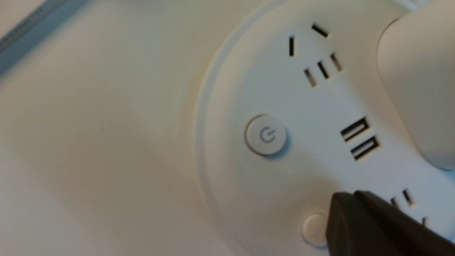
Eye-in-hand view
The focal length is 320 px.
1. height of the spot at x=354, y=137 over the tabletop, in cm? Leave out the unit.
3.0
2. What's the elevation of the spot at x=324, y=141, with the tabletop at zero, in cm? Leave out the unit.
3.0
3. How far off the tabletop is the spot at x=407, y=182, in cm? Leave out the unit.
3.1
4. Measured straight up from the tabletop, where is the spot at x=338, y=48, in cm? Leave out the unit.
3.0
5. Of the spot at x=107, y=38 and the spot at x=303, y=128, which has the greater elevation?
spot at x=303, y=128
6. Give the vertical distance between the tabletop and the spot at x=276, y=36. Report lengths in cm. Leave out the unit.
3.0
